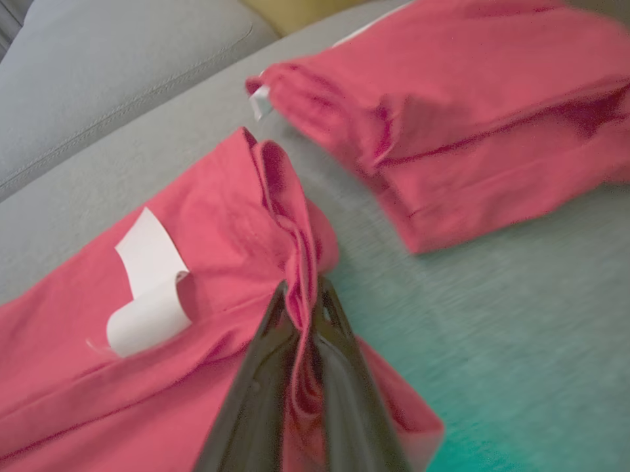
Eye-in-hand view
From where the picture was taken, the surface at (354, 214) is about 149 millimetres away.
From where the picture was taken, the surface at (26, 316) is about 124 millimetres away.
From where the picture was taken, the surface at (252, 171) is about 121 millimetres away.
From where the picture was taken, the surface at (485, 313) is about 113 millimetres away.
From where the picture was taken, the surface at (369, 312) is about 121 millimetres away.
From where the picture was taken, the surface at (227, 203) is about 123 millimetres away.
